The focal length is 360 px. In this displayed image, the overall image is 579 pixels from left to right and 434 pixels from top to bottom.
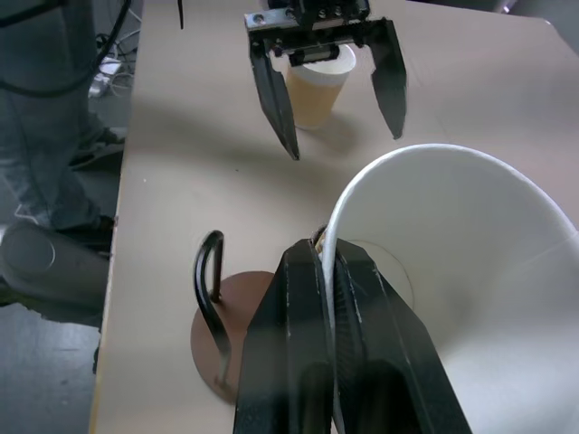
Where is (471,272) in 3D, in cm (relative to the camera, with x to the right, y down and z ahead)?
(6.4, 1.9, 12.2)

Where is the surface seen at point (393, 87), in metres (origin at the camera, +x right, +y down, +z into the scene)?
(0.068, -0.081, 0.222)

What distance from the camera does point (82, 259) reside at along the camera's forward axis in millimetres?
475

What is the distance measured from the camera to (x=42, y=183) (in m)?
0.826

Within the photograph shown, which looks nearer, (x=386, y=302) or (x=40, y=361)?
(x=386, y=302)

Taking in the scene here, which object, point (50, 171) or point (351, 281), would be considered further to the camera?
point (50, 171)

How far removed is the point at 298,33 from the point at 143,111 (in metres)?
0.243

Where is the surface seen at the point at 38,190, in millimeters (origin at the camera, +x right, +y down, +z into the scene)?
(-580, -62, 834)

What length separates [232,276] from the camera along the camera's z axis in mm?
304

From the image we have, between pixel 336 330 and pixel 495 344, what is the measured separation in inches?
2.88

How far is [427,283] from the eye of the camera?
0.137 m

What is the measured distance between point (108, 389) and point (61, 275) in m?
0.241

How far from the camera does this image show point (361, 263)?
0.240 ft

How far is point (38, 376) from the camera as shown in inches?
35.16

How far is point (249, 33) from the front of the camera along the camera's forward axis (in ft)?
0.696

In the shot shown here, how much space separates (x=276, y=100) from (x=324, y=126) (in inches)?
9.16

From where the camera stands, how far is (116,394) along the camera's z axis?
0.251 m

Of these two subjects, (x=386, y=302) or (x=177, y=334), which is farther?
(x=177, y=334)

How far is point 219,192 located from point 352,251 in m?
0.291

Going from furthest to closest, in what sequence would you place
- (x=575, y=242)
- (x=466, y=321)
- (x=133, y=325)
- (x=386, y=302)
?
(x=133, y=325)
(x=466, y=321)
(x=575, y=242)
(x=386, y=302)

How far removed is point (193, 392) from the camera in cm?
25.8

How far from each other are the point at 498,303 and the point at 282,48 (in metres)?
0.185

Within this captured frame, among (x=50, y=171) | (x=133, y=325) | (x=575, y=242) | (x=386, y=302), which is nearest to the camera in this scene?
(x=386, y=302)
